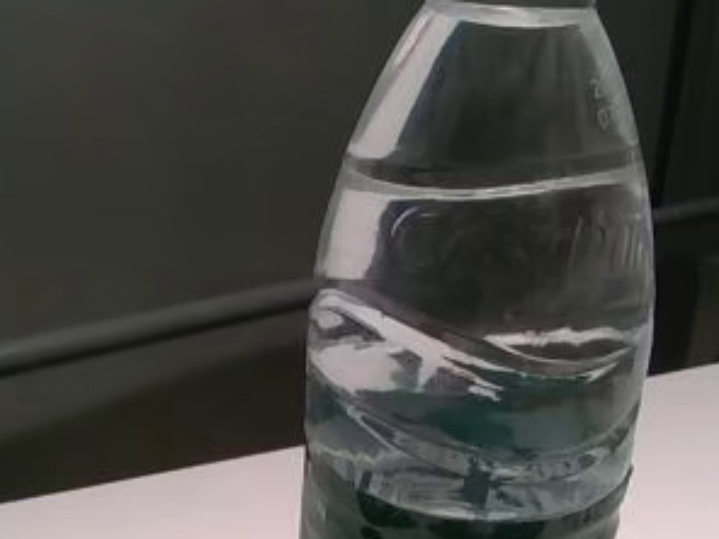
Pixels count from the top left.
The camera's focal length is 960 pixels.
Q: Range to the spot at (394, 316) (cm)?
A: The spot at (394, 316) sits about 15.3 centimeters away.
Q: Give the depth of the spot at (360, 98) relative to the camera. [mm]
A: Depth: 991 millimeters.
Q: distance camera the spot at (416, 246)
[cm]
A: Roughly 15.1 centimeters from the viewpoint.
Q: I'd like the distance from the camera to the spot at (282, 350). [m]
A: Maybe 1.028 meters.
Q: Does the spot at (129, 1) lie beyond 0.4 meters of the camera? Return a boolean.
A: true
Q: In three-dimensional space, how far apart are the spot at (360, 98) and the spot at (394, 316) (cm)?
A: The distance is about 85.7 centimeters.
